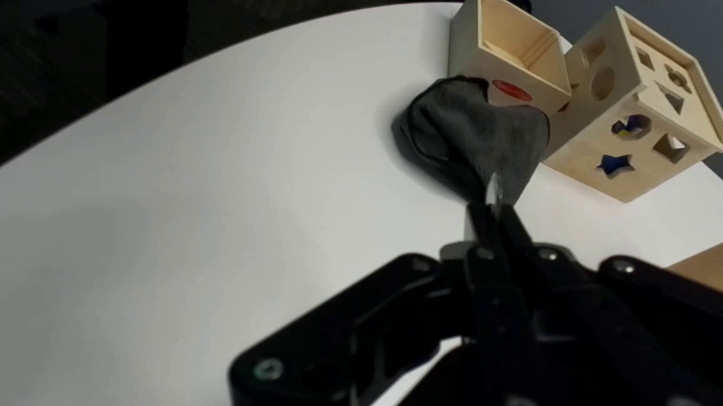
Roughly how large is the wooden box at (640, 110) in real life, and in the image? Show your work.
True span ~ 19.4 cm
Endpoints: (590, 186), (681, 50)
Span in pixels = sqrt((681 - 590)**2 + (186 - 50)**2) = 164 px
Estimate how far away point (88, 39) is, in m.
1.166
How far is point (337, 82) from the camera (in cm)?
43.2
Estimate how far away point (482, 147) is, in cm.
41.7
